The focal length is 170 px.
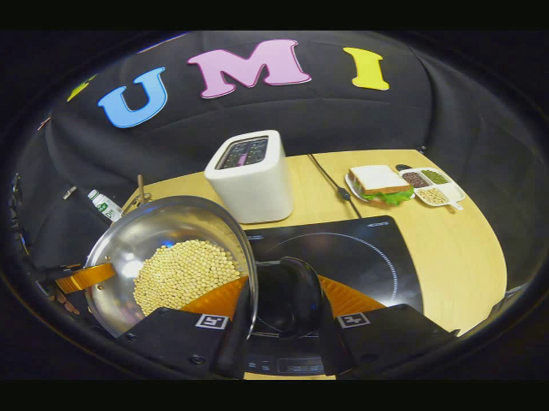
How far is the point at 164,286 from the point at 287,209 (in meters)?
0.250

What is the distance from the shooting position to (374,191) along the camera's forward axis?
0.287 m

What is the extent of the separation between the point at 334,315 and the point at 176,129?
0.688 metres

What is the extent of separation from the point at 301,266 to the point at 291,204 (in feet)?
0.687

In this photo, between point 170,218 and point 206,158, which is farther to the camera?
point 206,158

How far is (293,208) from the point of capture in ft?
1.156

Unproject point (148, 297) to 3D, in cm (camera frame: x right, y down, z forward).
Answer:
(-17.2, 13.3, 14.5)

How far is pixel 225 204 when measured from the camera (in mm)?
298

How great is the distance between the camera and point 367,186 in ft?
0.963

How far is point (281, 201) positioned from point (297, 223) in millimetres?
61

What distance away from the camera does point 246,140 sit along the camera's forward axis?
0.338m

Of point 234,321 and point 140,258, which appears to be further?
point 140,258

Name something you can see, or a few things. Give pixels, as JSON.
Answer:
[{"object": "induction cooktop", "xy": [364, 254]}]

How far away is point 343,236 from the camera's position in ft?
0.712

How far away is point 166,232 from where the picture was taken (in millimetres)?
211

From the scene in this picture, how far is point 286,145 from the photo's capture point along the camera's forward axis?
0.573 metres

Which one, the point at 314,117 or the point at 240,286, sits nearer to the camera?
the point at 240,286

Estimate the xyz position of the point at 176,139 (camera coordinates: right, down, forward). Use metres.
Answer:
(-0.365, -0.291, 0.519)
